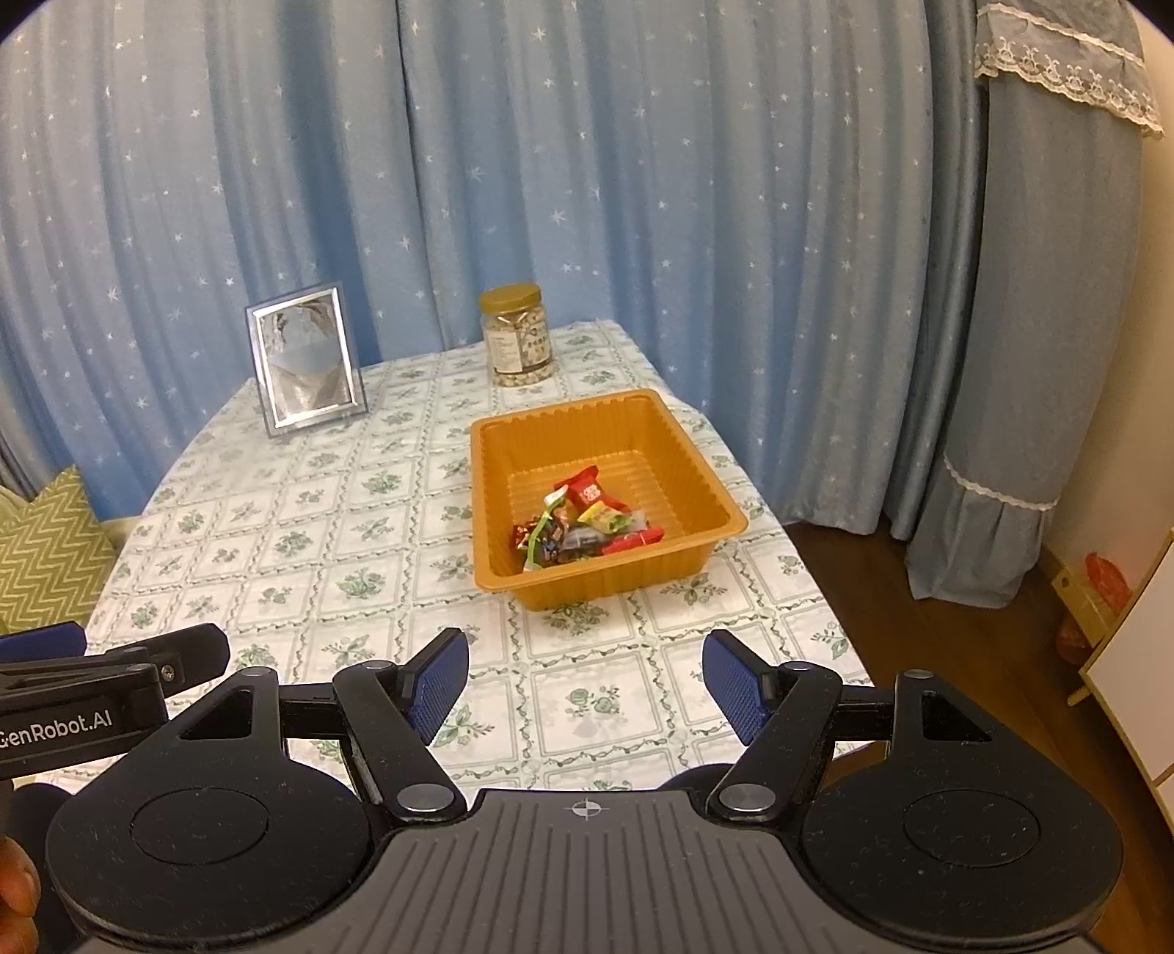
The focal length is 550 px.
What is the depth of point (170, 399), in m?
0.97
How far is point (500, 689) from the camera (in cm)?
40.1
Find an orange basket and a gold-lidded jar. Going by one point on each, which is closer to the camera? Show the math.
Orange basket: pixel (650, 465), depth ≈ 61.0 cm
Gold-lidded jar: pixel (515, 329), depth ≈ 77.2 cm
Depths: 61.0 < 77.2
Answer: orange basket
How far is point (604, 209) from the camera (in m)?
0.92
